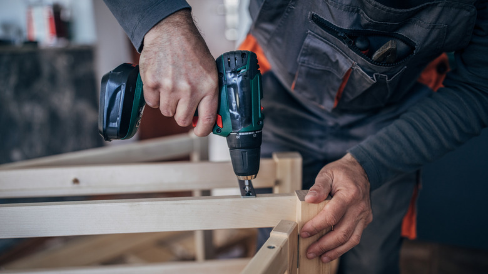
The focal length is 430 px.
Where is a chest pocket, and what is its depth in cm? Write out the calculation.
Location: (361, 65)
Endpoints: (294, 77), (441, 46)
Size in the image = √((441 − 294)² + (77 − 46)²) = 150 px
Actual size ≈ 21.0 cm
Distance from the camera = focal length × actual size ÷ size in the image = 430 × 21.0 ÷ 150 = 60.2 cm
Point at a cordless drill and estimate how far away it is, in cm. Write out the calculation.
Location: (228, 112)
Endpoints: (101, 96), (262, 119)
Size in the image = √((262 − 101)² + (119 − 96)²) = 163 px
Actual size ≈ 20.3 cm
Distance from the camera = focal length × actual size ÷ size in the image = 430 × 20.3 ÷ 163 = 53.6 cm
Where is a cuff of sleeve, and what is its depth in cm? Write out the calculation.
Location: (366, 166)
Endpoints: (355, 146), (379, 186)
Size in the image = √((379 − 355)² + (186 − 146)²) = 47 px
Actual size ≈ 6.4 cm
Distance from the camera = focal length × actual size ÷ size in the image = 430 × 6.4 ÷ 47 = 58.6 cm
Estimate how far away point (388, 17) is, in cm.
55.5
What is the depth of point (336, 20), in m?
0.566
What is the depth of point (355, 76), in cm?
60.6
